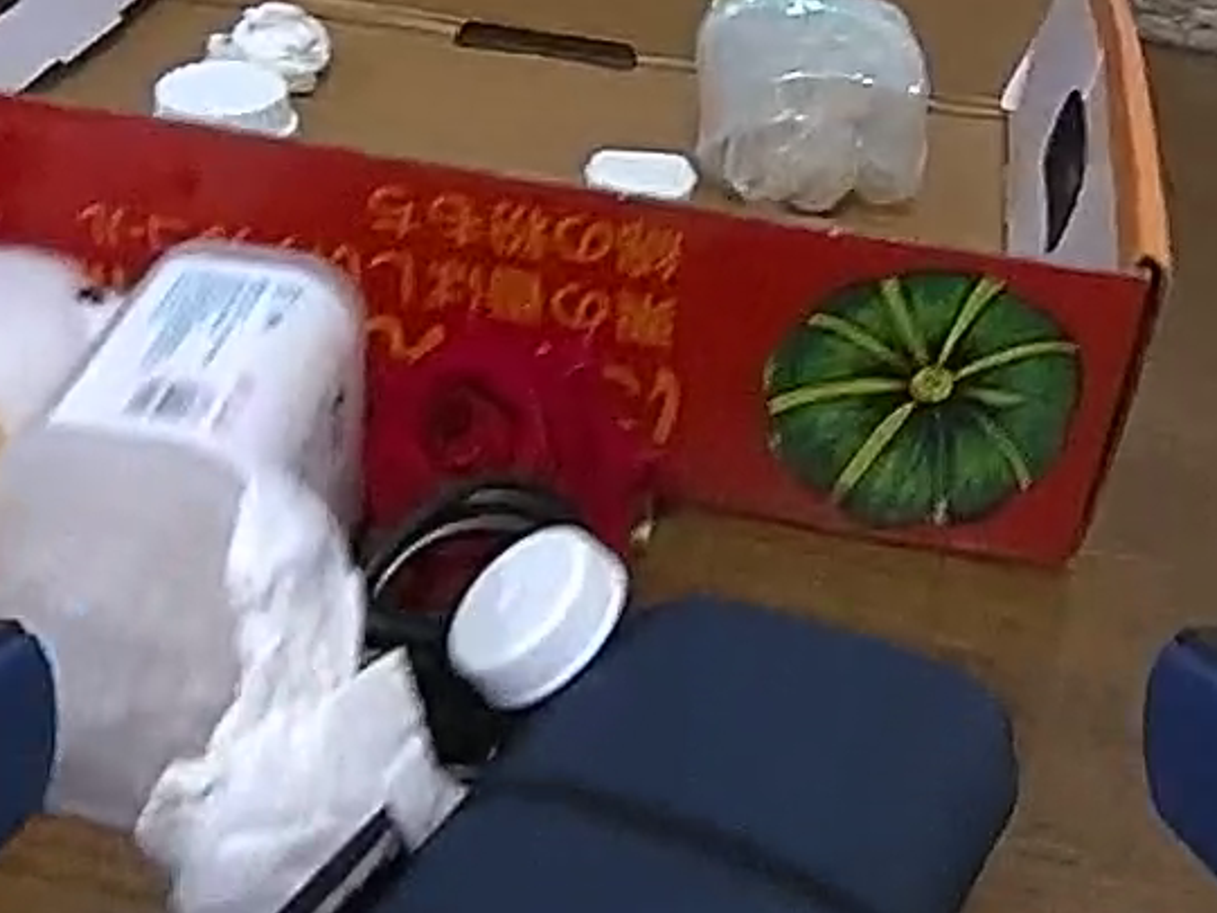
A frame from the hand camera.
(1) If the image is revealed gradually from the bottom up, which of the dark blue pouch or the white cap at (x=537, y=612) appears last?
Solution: the white cap
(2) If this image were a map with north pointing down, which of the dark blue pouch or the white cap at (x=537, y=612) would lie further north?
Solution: the dark blue pouch
